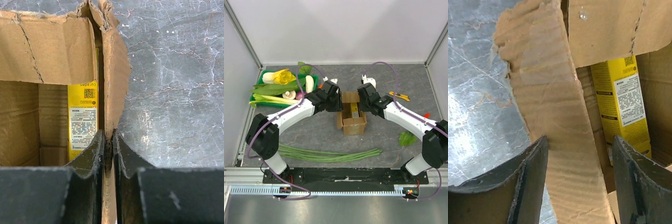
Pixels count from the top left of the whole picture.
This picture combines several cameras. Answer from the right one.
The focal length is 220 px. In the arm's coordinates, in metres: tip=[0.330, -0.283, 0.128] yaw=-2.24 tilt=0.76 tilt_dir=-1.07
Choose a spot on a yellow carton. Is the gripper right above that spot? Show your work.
Yellow carton: pixel (619, 105)
Spot straight below the gripper: (579, 142)
Gap right in the picture ~ 0.073 m
Gap up in the picture ~ 0.011 m
Picture right, in the arm's axes = (cos(yaw), sin(yaw)) = (cos(-2.24), sin(-2.24)) = (-0.620, -0.784)
Picture up, in the arm's axes = (-sin(yaw), cos(yaw)) = (0.784, -0.620)
Move = gap right * picture right + gap up * picture up = 0.073 * (-0.620, -0.784) + 0.011 * (0.784, -0.620) = (-0.037, -0.064) m
Target = tip + move = (0.330, -0.283) + (-0.037, -0.064) = (0.293, -0.347) m
Distance to move = sqrt((-0.037)**2 + (-0.064)**2) = 0.074 m
Lined up (within 0.02 m)? 0.074 >= 0.02, so no
